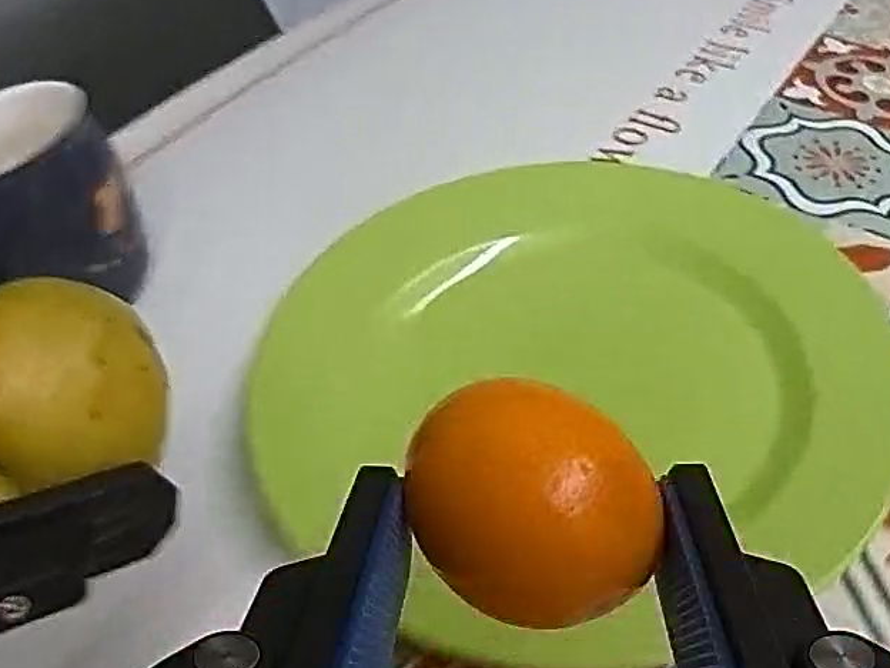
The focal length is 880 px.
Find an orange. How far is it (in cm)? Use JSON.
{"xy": [529, 497], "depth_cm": 10.3}
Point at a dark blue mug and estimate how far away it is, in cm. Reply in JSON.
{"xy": [22, 181], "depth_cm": 27.8}
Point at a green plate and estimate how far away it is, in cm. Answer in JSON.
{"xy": [688, 304], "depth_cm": 32.2}
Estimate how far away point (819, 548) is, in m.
0.225
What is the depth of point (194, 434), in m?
0.291
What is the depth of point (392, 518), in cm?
10.5
